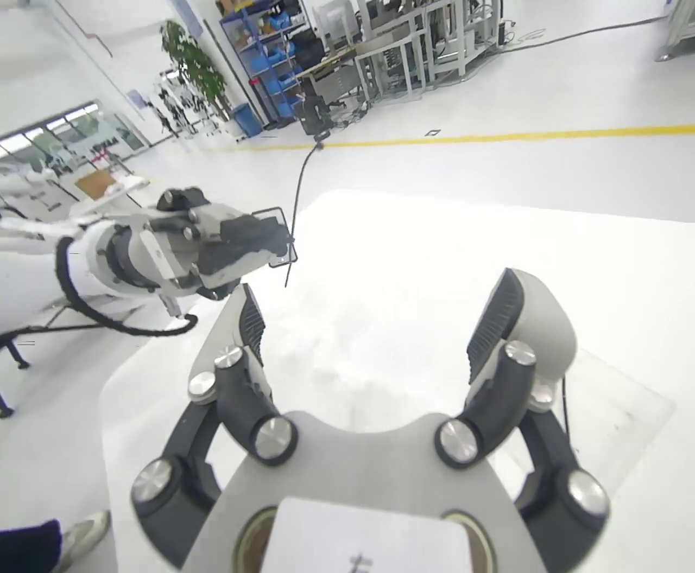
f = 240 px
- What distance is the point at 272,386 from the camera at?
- 297 mm
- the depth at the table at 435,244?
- 383 mm
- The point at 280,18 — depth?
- 3577 mm
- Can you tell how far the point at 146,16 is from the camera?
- 4059 mm
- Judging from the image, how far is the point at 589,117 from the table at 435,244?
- 2196 mm
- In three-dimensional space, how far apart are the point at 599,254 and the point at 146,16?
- 6979 mm
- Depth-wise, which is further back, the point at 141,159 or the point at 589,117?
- The point at 141,159
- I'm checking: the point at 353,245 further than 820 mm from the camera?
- Nope
